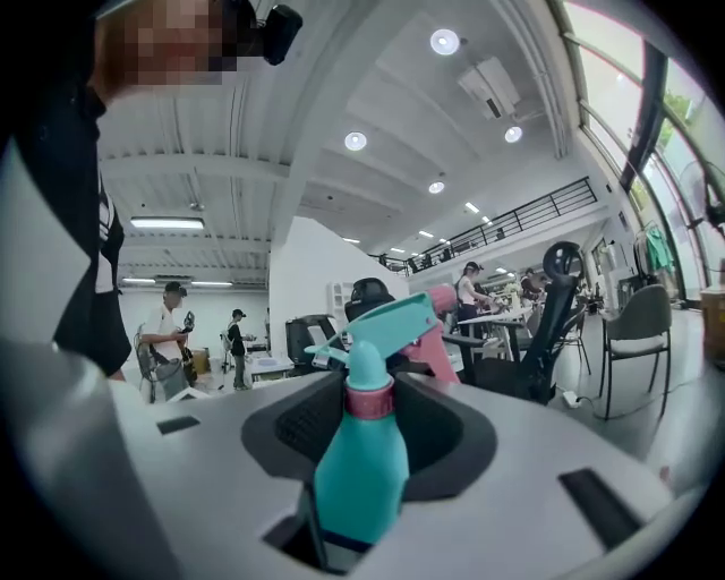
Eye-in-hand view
So how far away from us is the pink collar seen at column 368, row 401 in this picture? ~80 mm
What's the depth to the spot at pixel column 349, row 406? ~94 mm
Is the spot at pixel column 305, row 331 nearer to the point the photo was taken from than the spot at pixel column 402, row 378? no
So how far away from us is the spot at pixel column 309, row 411 in this picture? ~68 mm
Depth of the spot at pixel column 299, row 383 from the viewer? ~81 mm
